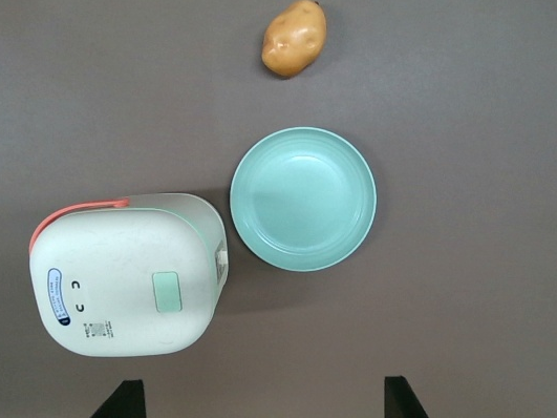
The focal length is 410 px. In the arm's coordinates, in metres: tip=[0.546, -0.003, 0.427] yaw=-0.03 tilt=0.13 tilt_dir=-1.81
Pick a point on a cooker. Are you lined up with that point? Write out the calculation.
Cooker: pixel (127, 280)
Where the gripper would land: (296, 194)
Error right in the image ~ -0.169 m
Error up in the image ~ -0.055 m
Image right, in the arm's axes = (cos(yaw), sin(yaw)) = (cos(-0.03), sin(-0.03)) = (1.000, -0.030)
Image up, in the arm's axes = (-sin(yaw), cos(yaw)) = (0.030, 1.000)
Move = error right * image right + error up * image up = -0.169 * (1.000, -0.030) + (-0.055) * (0.030, 1.000) = (-0.171, -0.050) m
Target = tip + move = (0.546, -0.003) + (-0.171, -0.050) = (0.375, -0.053) m
Length of the move = sqrt((-0.171)**2 + (-0.050)**2) = 0.178 m
Lined up (within 0.02 m)? 0.178 >= 0.02, so no
